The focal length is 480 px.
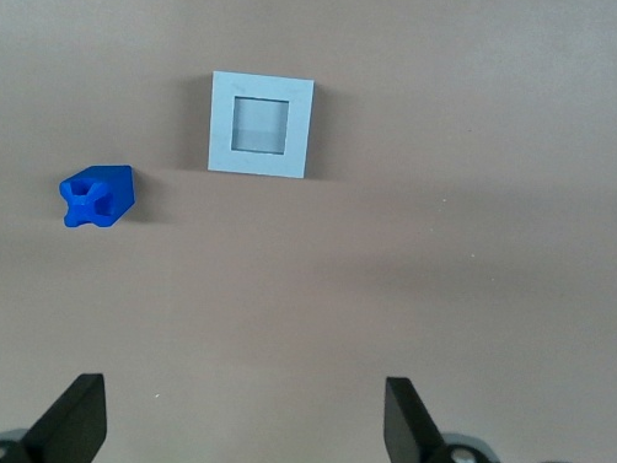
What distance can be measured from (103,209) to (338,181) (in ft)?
0.813

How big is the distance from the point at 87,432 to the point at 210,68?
0.421 metres

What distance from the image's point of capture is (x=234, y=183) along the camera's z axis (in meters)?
0.521

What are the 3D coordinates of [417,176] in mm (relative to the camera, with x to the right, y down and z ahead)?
(121, -62, 535)

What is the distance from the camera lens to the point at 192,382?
59.4 centimetres

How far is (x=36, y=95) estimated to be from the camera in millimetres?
474

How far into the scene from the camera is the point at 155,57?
47.3cm

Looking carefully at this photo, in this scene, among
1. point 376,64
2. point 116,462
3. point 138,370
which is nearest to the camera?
point 376,64

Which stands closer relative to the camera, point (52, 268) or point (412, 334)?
point (52, 268)

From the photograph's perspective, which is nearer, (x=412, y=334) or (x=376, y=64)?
(x=376, y=64)

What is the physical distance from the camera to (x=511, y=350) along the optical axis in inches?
24.19

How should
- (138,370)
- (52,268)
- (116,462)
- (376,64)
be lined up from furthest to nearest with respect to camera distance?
1. (116,462)
2. (138,370)
3. (52,268)
4. (376,64)

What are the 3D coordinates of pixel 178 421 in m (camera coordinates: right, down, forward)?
(-0.168, 0.246, 0.610)

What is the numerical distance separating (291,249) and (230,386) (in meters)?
0.197

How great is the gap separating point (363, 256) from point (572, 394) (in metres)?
0.347

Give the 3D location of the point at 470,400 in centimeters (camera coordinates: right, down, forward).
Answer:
(20.9, 22.0, 63.3)

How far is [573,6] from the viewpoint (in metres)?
0.492

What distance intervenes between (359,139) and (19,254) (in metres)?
0.408

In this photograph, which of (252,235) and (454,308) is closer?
(252,235)

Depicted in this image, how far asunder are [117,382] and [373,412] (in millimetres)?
328

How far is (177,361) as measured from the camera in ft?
1.913

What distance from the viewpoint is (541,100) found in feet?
1.704

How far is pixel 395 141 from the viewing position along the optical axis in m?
0.521
